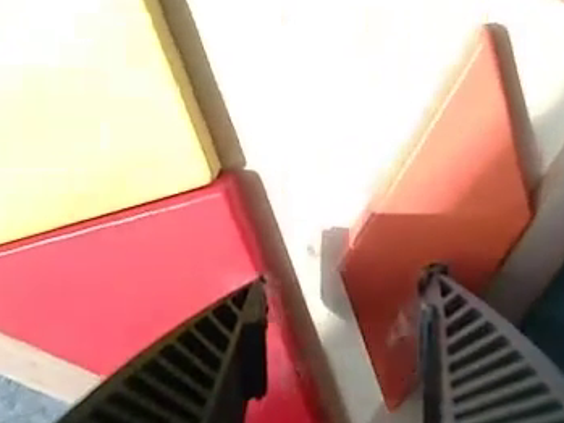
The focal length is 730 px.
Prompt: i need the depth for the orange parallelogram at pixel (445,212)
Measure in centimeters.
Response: around 12.9cm

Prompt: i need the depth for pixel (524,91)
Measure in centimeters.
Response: around 12.4cm

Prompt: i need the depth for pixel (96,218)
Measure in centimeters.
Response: around 13.3cm

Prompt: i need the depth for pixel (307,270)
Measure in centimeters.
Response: around 14.2cm

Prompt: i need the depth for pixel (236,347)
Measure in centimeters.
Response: around 11.2cm

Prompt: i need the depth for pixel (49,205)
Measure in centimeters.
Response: around 13.2cm

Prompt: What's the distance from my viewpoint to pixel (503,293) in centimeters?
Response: around 13.3cm

